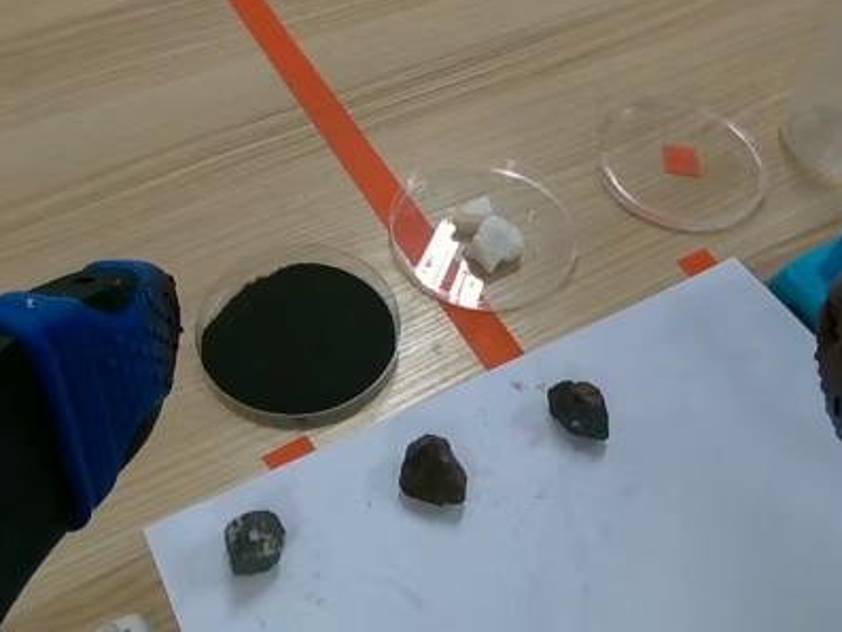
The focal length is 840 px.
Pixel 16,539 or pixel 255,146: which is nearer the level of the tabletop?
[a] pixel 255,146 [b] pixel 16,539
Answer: a
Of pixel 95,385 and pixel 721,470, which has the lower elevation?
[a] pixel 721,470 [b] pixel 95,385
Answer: a
